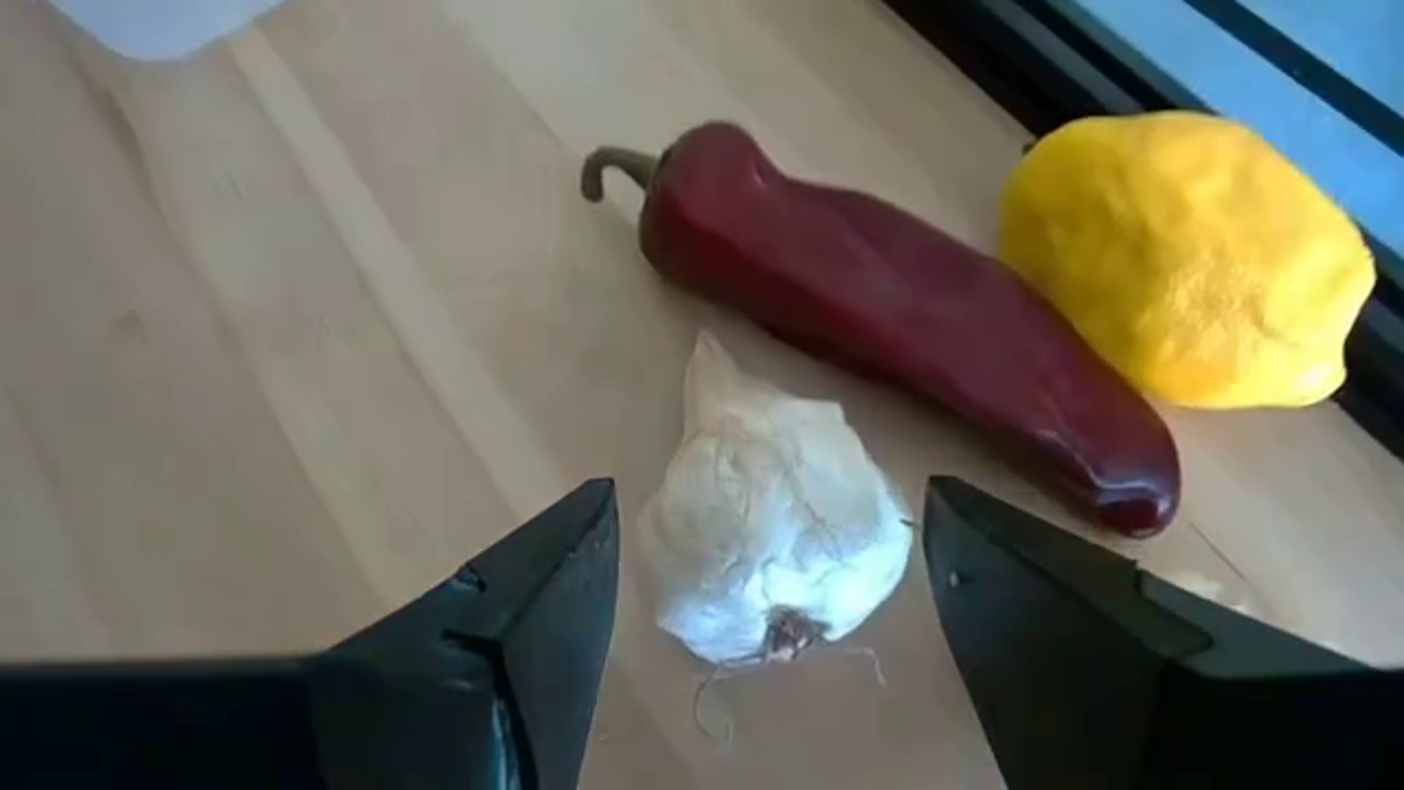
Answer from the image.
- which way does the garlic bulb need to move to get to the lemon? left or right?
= right
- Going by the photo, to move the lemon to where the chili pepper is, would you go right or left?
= left
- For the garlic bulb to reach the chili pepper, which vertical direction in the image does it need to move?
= up
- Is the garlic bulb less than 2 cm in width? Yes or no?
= no
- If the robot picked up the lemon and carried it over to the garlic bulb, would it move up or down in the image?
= down
